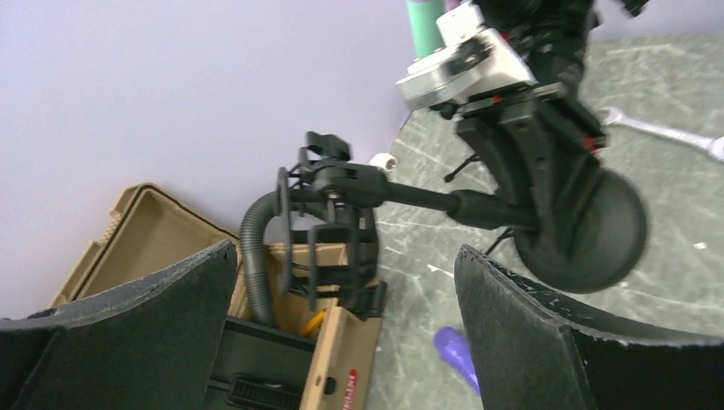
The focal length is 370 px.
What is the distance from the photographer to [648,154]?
23.47 inches

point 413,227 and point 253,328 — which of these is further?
point 413,227

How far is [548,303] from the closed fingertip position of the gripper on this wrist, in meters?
0.080

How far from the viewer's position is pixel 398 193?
0.687 ft

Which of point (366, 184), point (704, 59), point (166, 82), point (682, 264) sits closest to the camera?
point (366, 184)

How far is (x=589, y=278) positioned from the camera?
0.276 meters

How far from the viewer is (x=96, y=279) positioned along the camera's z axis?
52.9cm

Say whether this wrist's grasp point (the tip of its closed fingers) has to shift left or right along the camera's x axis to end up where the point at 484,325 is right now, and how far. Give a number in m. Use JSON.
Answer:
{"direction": "right", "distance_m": 0.044}

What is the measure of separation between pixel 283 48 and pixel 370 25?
0.235m

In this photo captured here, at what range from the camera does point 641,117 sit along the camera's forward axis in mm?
635

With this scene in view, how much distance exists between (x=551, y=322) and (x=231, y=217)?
0.714 m

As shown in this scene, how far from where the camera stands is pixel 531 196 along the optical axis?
10.85 inches

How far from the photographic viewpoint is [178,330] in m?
0.101

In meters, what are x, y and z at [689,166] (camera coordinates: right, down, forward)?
(0.499, -0.063, 0.553)

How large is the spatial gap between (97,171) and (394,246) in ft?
1.762

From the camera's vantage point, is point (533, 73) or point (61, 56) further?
point (61, 56)

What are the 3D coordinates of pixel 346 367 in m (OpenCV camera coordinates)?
(-0.023, 0.249, 0.571)

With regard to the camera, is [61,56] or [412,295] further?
[412,295]

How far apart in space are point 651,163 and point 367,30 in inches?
24.12

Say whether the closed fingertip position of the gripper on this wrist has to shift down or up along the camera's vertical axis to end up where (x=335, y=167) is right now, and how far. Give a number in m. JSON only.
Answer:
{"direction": "up", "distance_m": 0.037}

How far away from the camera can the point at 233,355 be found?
2.016ft

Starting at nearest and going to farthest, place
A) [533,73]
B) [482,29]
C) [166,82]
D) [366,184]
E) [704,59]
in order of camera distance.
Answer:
[366,184] → [482,29] → [533,73] → [166,82] → [704,59]

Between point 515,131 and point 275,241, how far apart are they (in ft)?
2.053

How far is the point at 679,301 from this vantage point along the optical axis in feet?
1.556

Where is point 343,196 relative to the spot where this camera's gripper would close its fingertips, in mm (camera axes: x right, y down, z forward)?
(-3, -23, 38)

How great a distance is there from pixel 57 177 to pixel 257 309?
364 mm

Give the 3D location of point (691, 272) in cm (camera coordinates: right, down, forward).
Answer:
(43.8, 8.7, 48.4)
